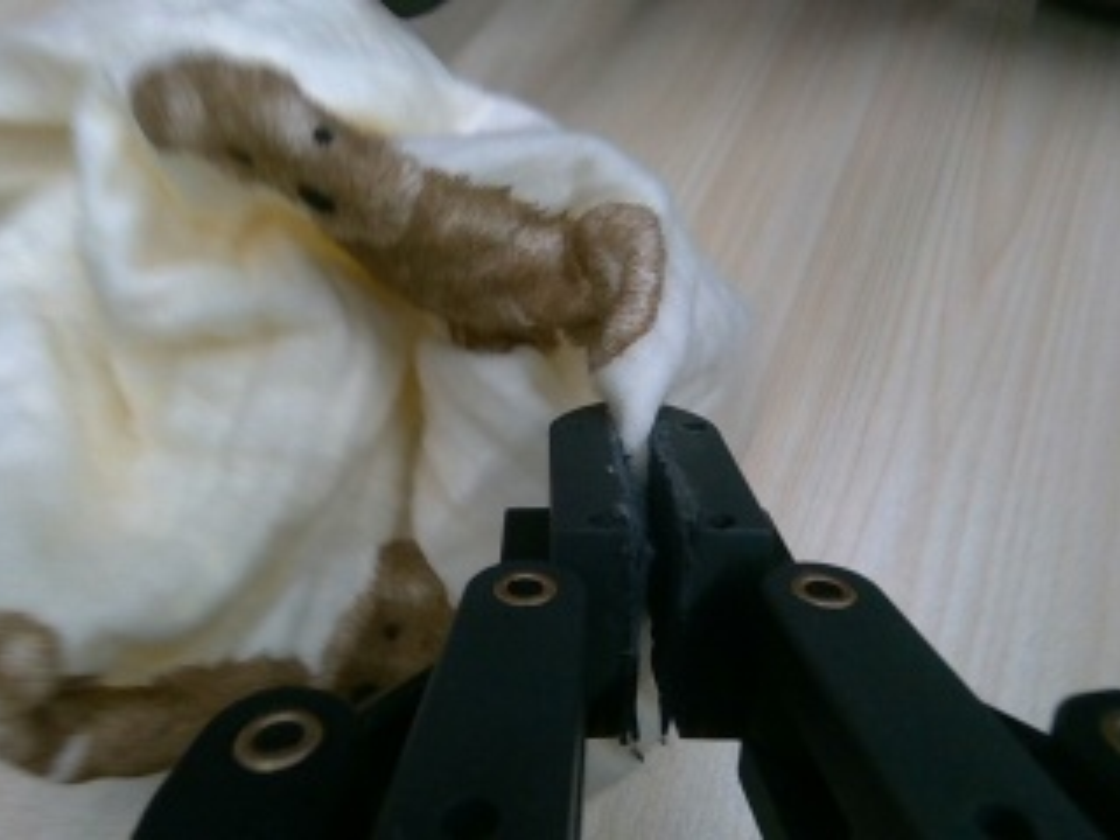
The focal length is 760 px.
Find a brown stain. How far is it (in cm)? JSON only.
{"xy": [537, 278], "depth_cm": 9.5}
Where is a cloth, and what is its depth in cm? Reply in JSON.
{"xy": [180, 460], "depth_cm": 9.6}
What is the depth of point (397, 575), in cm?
10.1
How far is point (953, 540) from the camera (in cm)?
14.8
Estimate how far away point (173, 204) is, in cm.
9.7
